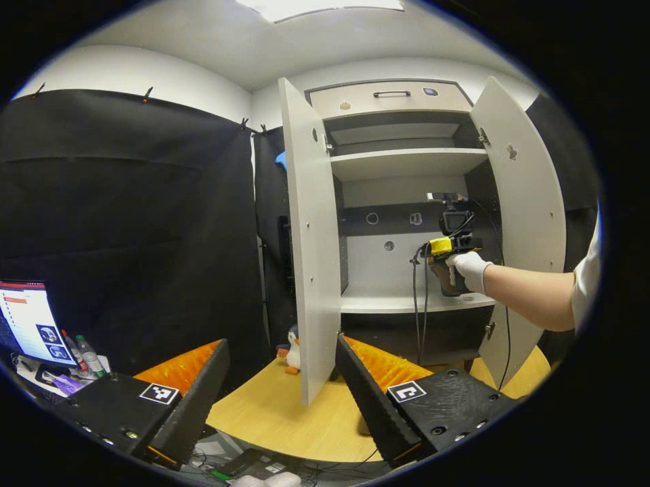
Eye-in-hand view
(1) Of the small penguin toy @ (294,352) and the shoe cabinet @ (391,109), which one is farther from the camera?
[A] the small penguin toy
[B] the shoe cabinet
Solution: A
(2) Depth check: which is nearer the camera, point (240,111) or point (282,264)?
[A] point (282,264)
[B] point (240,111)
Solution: A
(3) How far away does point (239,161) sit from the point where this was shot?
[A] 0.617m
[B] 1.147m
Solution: B
